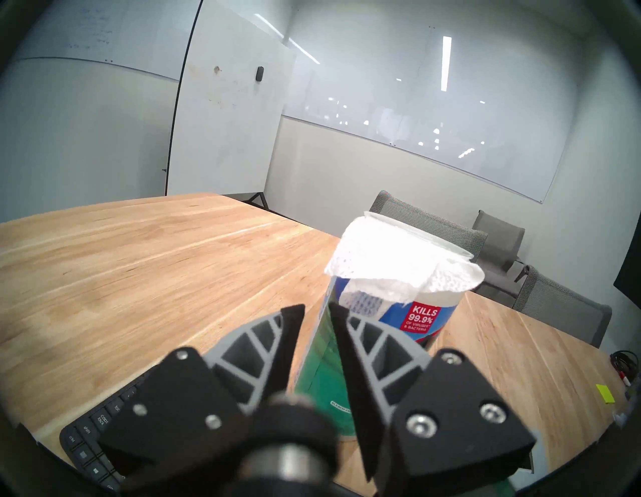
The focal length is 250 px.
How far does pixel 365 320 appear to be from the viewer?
104 mm

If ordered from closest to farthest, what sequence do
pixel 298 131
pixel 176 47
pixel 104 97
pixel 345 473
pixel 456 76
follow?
pixel 345 473, pixel 104 97, pixel 176 47, pixel 456 76, pixel 298 131

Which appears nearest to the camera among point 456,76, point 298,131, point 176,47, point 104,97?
point 104,97

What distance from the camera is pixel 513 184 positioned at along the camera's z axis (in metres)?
1.938

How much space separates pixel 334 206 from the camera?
2.623 meters

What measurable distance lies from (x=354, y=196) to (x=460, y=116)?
1.222 m

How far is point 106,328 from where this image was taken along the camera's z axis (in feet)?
0.839

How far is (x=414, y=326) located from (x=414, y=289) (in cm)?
5.8

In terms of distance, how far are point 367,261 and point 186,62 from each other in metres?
1.921

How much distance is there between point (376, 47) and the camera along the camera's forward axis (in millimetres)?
2088

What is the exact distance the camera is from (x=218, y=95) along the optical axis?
1.735 metres

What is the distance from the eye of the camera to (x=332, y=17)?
2.144 meters

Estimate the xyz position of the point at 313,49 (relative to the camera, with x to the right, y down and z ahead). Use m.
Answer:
(-0.041, -1.995, 2.301)

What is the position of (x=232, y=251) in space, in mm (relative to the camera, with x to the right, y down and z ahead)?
(-187, 19, 528)

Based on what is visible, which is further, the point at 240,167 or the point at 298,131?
the point at 298,131

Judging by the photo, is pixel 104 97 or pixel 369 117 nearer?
pixel 104 97

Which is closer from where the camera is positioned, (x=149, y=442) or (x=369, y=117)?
(x=149, y=442)

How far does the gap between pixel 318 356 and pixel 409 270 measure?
0.127 m

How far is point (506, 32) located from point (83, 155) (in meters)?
3.490

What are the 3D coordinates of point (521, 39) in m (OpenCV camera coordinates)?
(1.849, -1.834, 1.577)

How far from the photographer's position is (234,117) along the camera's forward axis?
77.59 inches

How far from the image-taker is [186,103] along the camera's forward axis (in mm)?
1528

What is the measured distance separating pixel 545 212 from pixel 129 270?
2.820 metres
